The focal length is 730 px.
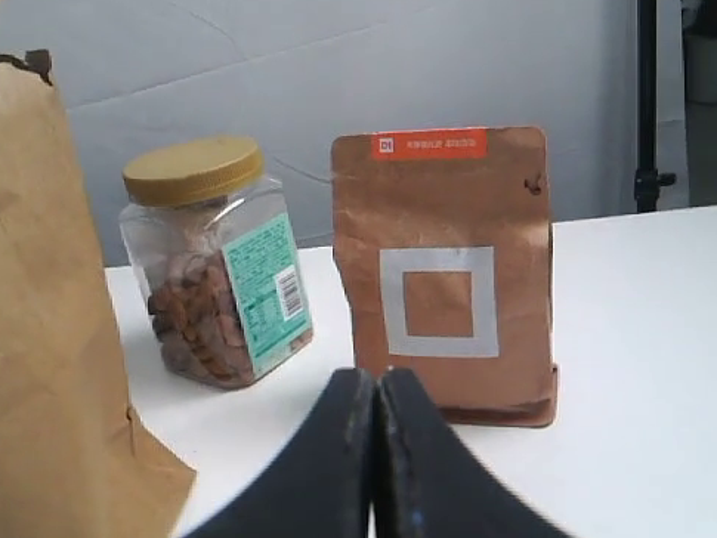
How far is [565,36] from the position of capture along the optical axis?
885mm

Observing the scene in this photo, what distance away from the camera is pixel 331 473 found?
8.2 cm

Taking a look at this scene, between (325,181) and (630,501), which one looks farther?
(325,181)

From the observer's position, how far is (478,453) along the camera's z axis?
1.442 ft

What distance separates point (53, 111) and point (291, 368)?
26.5 centimetres

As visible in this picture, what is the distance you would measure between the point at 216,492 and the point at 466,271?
20.0 cm

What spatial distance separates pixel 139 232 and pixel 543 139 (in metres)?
0.29

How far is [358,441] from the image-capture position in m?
0.09

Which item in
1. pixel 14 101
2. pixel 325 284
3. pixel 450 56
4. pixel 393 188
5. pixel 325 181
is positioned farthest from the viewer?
pixel 325 181

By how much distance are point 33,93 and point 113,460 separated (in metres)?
0.19

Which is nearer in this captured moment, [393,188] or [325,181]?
[393,188]

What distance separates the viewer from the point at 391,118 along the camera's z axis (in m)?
0.95

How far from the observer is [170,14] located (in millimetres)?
938

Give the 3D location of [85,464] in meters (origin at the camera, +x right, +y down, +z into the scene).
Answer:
(-0.125, 0.089, 0.339)

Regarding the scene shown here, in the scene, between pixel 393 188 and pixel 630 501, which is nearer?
pixel 630 501

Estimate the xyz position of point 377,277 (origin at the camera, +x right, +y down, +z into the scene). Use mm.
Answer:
(12, 5, 443)

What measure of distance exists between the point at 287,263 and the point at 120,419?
17.9 centimetres

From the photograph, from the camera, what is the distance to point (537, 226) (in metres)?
0.42

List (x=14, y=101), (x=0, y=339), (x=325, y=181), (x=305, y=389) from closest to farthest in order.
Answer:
1. (x=0, y=339)
2. (x=14, y=101)
3. (x=305, y=389)
4. (x=325, y=181)

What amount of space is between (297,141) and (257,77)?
9.7 cm

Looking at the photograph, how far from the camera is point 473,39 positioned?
898mm

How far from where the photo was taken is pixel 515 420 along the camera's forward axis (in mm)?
456

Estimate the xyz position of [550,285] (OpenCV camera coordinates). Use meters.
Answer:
(0.113, 0.010, 0.428)
